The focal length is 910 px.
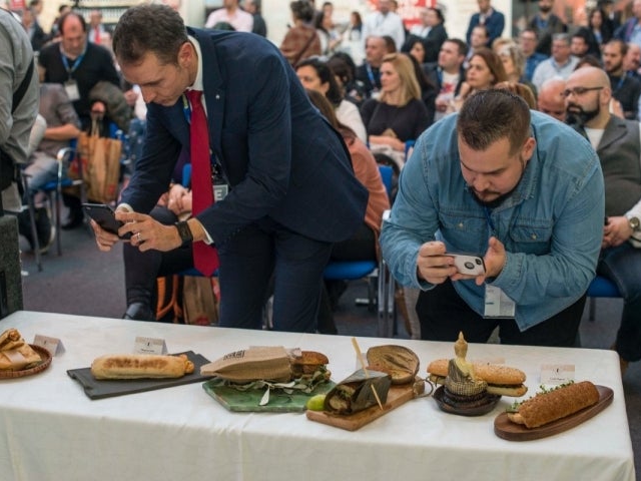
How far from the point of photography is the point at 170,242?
2209 mm

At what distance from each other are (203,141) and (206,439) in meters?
0.90

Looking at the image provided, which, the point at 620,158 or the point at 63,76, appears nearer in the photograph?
the point at 620,158

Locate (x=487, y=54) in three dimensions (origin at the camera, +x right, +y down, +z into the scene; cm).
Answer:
(94, -105, 511)

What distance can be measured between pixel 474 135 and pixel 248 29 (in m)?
7.85

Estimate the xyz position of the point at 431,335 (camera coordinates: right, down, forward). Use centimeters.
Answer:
(32, 27, 260)

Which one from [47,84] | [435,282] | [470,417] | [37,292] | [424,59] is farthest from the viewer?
[424,59]

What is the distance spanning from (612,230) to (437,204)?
1.27 metres

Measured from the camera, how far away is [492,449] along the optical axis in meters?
1.59

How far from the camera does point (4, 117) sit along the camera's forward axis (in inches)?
112

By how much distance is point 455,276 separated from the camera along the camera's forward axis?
2074 millimetres

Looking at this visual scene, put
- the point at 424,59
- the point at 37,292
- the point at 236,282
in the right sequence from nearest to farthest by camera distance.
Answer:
the point at 236,282 → the point at 37,292 → the point at 424,59

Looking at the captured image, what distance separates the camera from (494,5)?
1214 cm

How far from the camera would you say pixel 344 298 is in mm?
4724

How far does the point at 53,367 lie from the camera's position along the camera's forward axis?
200 cm

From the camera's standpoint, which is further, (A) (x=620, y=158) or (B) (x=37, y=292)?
(B) (x=37, y=292)

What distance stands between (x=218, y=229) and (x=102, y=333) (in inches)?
15.1

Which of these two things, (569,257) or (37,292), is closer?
(569,257)

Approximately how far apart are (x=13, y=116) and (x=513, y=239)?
5.64ft

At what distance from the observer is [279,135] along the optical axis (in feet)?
7.49

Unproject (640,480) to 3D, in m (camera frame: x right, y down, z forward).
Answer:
(0.96, 0.72, 2.73)

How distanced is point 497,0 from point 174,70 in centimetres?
1077

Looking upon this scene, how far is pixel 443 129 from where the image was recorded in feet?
7.55
